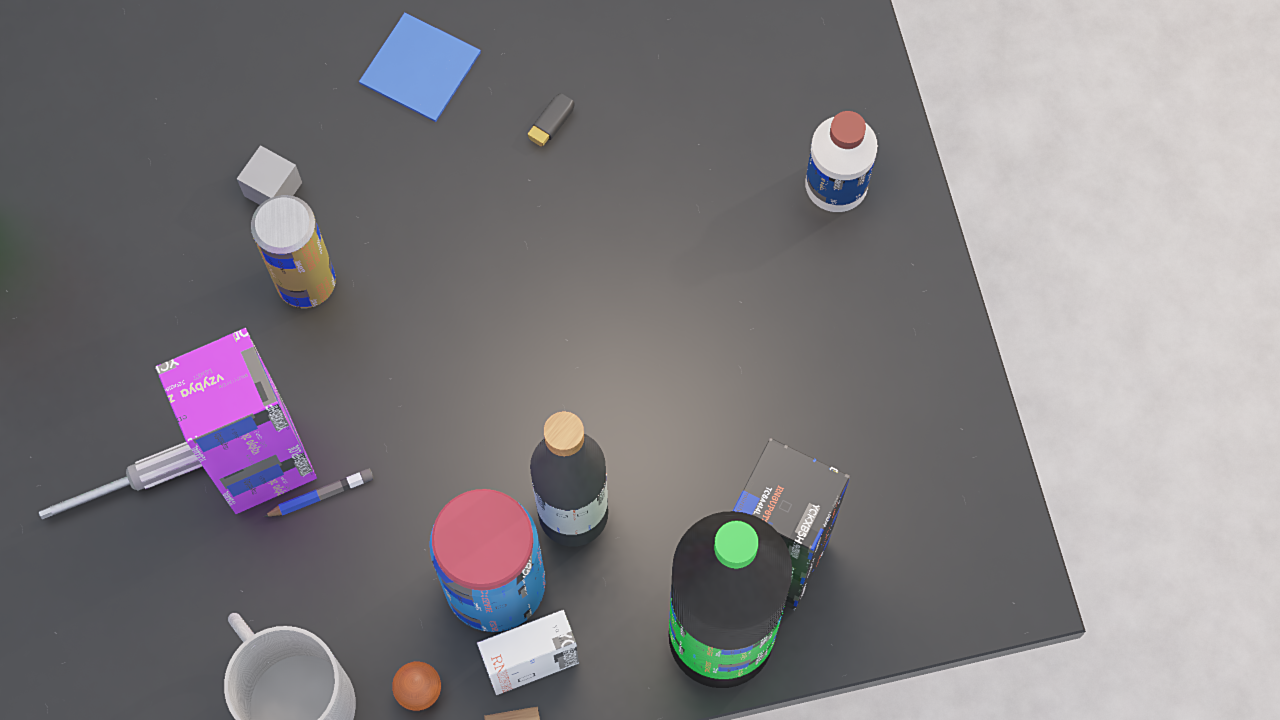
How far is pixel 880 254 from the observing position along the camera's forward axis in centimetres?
187.5

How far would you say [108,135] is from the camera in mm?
1916

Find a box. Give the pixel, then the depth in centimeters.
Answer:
(236, 421), 160.8 centimeters

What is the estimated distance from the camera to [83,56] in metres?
1.943

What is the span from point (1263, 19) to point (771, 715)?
1.198 m

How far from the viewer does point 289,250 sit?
1.735m

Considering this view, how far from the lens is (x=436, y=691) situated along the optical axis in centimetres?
171.7

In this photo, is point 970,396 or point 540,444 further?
point 970,396

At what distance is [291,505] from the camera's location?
70.40 inches

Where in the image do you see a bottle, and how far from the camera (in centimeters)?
[569,482], 163.5 centimeters

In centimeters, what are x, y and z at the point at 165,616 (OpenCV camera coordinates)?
(-39.9, 21.6, 176.6)

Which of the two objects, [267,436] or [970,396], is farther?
[970,396]

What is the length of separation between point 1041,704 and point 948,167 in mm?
734

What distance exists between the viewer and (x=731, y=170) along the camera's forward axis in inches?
74.92

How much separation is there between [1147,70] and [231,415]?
1.696m

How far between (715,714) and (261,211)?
561 millimetres

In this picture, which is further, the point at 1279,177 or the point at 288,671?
the point at 1279,177

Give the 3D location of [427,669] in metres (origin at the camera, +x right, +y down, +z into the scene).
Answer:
(-0.174, 0.253, 1.717)

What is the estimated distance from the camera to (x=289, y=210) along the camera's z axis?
68.68 inches
